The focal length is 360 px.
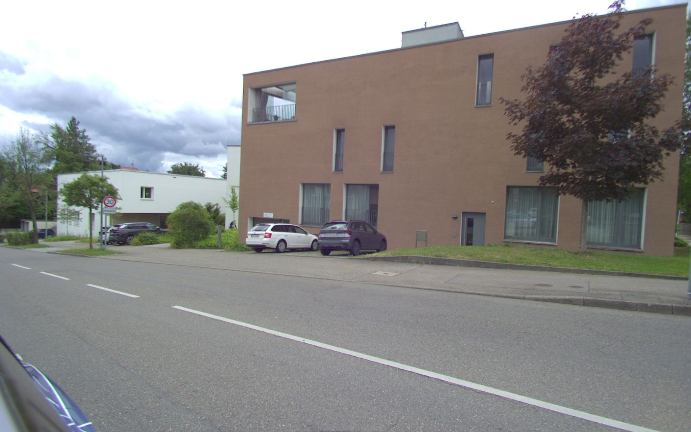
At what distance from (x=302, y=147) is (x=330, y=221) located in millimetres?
4997

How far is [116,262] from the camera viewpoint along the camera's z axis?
1845 centimetres

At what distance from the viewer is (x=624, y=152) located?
1043 cm

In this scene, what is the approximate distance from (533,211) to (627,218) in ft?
11.8

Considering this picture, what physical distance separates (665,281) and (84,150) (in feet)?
281

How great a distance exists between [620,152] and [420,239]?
862 centimetres

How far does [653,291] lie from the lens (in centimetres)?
756

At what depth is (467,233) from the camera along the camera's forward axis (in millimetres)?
18230

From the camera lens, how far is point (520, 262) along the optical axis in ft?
35.3

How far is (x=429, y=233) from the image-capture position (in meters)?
18.9

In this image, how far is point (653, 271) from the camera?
9.33m

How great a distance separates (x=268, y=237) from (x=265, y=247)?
1.76 feet

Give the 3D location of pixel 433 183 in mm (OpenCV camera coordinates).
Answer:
(4899, -1620, 18867)

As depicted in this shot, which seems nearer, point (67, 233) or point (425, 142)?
point (425, 142)

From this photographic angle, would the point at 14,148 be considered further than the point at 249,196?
Yes

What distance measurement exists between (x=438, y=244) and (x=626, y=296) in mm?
11643

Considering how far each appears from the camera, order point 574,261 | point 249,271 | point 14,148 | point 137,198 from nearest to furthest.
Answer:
point 574,261 < point 249,271 < point 14,148 < point 137,198

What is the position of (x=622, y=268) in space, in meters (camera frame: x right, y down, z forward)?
(7.63, 1.39, 9.71)

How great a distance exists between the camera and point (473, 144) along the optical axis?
17960 mm

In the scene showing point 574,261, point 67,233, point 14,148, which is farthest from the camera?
point 67,233

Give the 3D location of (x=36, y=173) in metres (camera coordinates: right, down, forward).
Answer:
(-22.67, -3.02, 26.84)

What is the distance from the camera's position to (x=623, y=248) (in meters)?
15.5

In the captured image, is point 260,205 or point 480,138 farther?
point 260,205
